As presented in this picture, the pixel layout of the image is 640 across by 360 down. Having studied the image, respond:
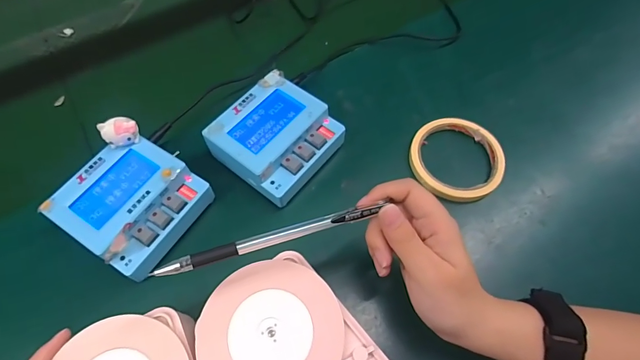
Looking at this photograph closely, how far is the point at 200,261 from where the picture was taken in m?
0.227

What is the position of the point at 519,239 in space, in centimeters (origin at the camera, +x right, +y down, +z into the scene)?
(18.4, 5.5, 33.7)

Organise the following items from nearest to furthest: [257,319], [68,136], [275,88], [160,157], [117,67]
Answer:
[257,319] < [160,157] < [275,88] < [68,136] < [117,67]

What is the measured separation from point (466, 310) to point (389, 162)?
0.180 metres

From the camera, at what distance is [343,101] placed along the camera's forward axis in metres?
0.419

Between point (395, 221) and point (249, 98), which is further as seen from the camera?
point (249, 98)

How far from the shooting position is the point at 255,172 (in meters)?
0.324

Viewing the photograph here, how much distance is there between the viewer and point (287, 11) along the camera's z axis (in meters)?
0.509

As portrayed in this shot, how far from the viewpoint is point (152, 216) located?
31.6cm

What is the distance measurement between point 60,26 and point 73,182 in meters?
0.325

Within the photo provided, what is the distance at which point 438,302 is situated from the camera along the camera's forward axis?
0.237 m

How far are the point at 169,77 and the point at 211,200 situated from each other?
22.1 cm

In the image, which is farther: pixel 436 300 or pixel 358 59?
pixel 358 59

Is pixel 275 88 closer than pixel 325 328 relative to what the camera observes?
No

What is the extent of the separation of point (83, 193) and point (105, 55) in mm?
249

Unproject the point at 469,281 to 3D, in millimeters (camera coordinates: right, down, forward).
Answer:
(97, 65, 237)

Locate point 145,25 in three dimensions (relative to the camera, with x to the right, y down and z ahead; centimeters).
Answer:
(-24.0, -21.2, 50.2)

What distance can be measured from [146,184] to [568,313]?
1.113ft

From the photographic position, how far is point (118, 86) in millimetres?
462

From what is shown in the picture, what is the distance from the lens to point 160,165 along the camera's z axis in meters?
0.326

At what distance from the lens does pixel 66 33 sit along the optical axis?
502 mm

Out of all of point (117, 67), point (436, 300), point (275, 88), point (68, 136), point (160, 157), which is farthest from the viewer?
point (117, 67)

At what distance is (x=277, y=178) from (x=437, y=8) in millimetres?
341
